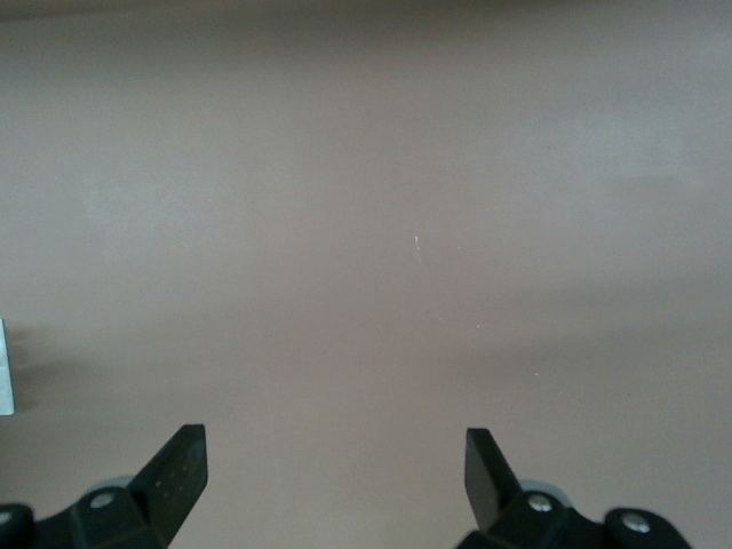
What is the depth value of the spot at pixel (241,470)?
594 millimetres
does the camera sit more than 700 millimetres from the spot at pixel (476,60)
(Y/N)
N
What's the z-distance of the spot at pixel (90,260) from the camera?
563 millimetres
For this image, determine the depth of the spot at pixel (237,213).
556 millimetres
